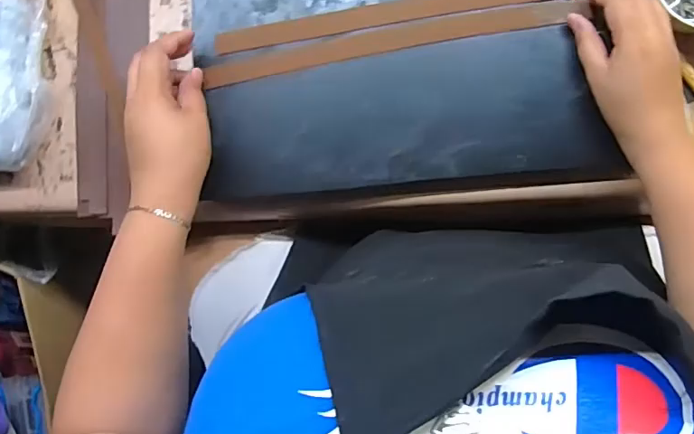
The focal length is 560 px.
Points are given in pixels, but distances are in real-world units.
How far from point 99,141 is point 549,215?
434 millimetres

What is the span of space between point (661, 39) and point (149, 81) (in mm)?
397

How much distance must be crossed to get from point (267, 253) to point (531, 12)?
32.2 cm

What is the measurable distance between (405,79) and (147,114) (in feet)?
0.686

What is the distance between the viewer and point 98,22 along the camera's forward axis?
1.658 ft

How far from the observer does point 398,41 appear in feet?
1.460

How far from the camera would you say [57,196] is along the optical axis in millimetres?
521

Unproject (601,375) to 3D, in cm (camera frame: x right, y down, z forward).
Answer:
(11.7, 7.7, 23.6)

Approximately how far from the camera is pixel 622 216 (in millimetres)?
464

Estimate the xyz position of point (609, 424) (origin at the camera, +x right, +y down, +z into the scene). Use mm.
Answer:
(115, 96, 218)

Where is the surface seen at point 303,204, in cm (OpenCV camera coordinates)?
(-3.8, -1.1, 48.9)

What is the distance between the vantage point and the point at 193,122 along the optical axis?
0.414 m

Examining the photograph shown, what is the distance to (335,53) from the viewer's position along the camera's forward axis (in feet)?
1.492

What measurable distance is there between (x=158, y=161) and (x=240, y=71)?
122 millimetres

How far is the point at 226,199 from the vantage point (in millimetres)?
495

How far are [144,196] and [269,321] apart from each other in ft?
0.518

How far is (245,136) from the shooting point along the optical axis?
1.554 feet

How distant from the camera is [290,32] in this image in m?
0.460
